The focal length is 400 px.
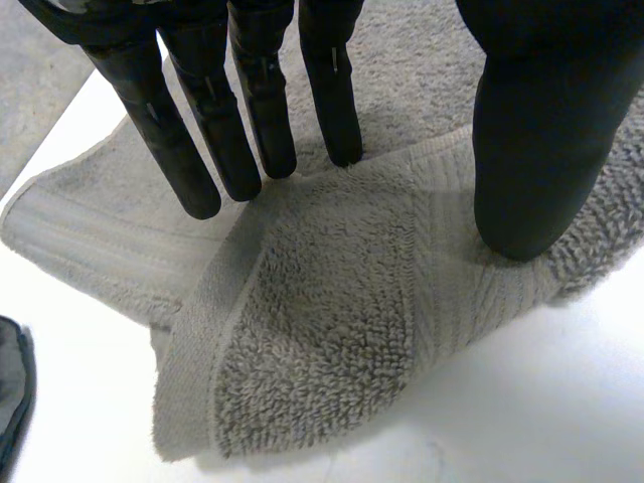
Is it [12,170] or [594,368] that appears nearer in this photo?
[594,368]

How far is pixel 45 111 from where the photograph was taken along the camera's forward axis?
0.497m

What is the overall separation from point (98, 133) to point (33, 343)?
22.9 cm

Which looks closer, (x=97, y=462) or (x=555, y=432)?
(x=555, y=432)

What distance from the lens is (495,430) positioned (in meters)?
0.102

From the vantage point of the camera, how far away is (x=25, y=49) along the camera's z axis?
473mm

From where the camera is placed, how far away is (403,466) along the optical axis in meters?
0.107

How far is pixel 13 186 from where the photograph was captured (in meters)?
0.471

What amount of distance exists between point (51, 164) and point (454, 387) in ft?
1.579

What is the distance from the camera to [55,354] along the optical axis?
9.10 inches

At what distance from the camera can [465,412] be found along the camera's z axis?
0.351ft

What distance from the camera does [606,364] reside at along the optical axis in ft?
0.332

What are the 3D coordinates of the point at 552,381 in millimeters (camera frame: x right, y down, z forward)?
(60, 36, 103)

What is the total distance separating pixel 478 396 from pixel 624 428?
0.107ft

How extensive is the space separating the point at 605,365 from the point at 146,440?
16.5cm

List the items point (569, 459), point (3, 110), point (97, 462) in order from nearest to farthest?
point (569, 459) < point (97, 462) < point (3, 110)

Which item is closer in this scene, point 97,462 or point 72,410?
point 97,462

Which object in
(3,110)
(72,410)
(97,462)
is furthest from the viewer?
(3,110)

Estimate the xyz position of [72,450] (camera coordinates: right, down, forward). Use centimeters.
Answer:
(-11.7, 9.6, 18.2)

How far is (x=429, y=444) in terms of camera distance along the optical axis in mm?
107

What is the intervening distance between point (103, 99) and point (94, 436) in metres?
0.389

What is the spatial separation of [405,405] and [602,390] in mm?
50

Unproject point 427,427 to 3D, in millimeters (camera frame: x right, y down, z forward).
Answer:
(29, 51, 109)
